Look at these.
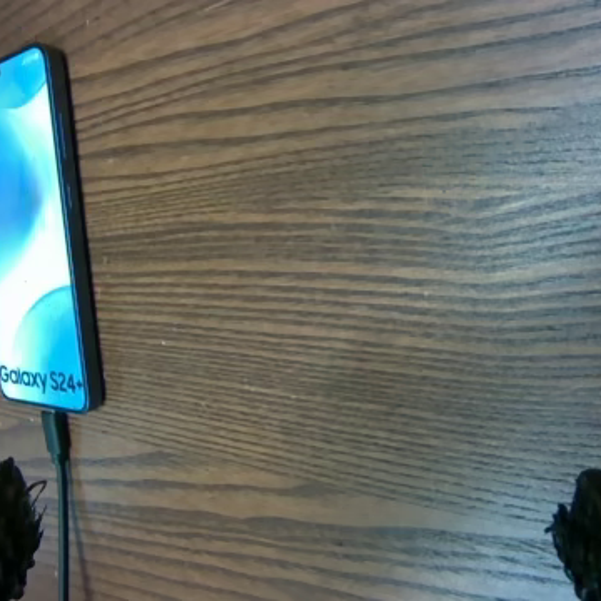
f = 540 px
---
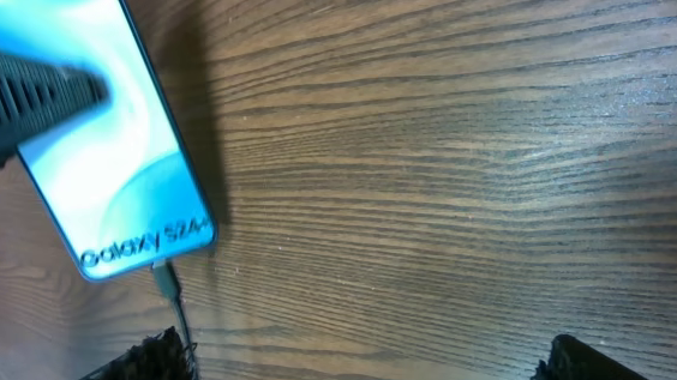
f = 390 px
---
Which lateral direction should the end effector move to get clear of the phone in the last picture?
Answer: right
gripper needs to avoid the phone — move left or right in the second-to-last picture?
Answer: right
